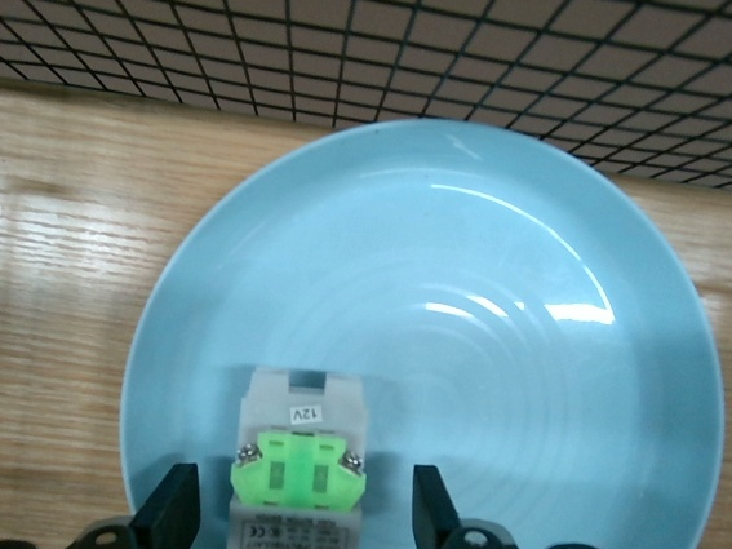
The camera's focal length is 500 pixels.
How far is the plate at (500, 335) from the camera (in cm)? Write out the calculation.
Real size ≈ 18.3 cm
Opposite edges: (122, 385), (715, 351)
Size in the image = √((715 - 122)² + (385 - 351)²) = 594 px
Distance = focal length × real size / size in the image = 500 × 18.3 / 594 = 15.4 cm
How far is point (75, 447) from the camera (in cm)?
16.3
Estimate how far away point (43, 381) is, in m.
0.162
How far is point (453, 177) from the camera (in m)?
0.155
